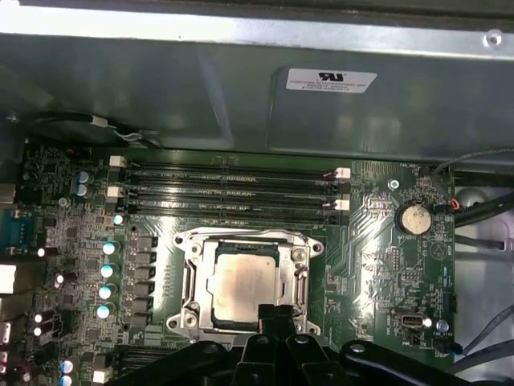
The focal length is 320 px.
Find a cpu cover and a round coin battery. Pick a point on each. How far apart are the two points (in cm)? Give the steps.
Cpu cover: at (241, 240), depth ≈ 21.5 cm
Round coin battery: at (414, 217), depth ≈ 21.5 cm
Difference across the image ≈ 11.8 cm
Depth difference = 21.5 - 21.5 = 0.0 cm
Straight-line distance = √(difference across the image² + depth difference²) = √(11.8² + 0.0²) = 11.8 cm
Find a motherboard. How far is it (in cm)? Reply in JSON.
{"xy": [377, 273], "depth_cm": 21.7}
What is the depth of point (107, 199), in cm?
20.2
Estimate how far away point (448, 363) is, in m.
0.212
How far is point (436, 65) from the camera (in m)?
0.086
